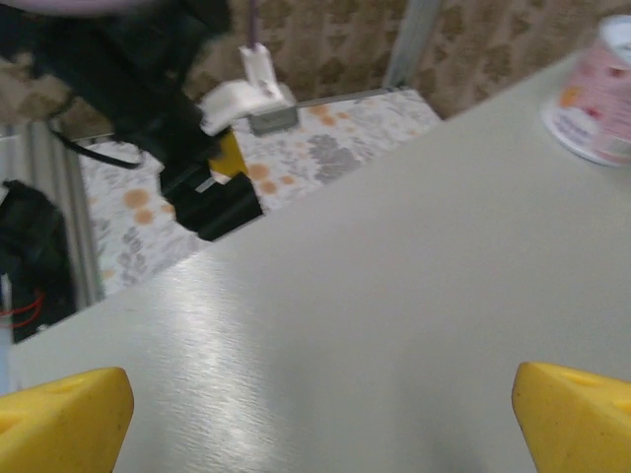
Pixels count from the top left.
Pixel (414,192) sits 21.7 cm from the camera.
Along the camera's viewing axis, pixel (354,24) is 78.5 cm out.
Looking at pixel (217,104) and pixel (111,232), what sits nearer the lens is pixel (217,104).
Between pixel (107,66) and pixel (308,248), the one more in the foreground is pixel (308,248).
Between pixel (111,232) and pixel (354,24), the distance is 61.4 cm.
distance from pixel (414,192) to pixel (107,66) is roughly 21.1 cm
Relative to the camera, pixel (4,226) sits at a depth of 39.8 cm.
